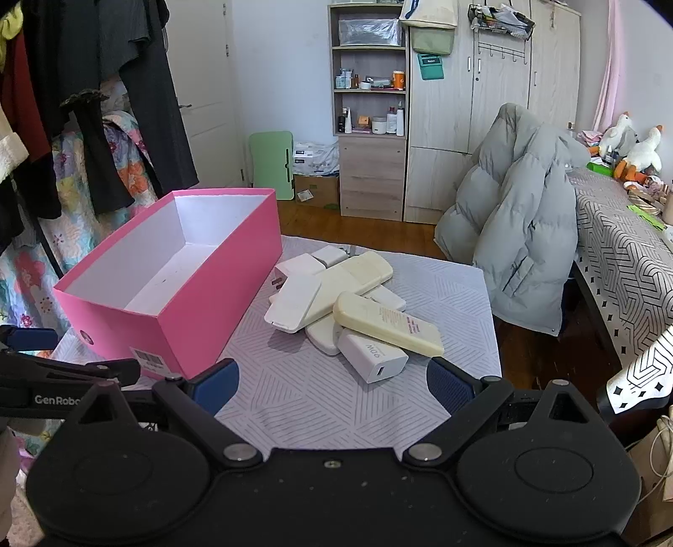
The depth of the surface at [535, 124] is 0.62 metres.
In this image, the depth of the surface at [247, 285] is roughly 0.39 metres.
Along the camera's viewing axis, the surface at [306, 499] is 0.05 metres out.
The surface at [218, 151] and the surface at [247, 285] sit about 2.10 metres from each other.
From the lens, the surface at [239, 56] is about 1.86 metres away.
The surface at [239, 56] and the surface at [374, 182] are 1.50 metres apart.
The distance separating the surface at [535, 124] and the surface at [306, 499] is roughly 0.94 metres.
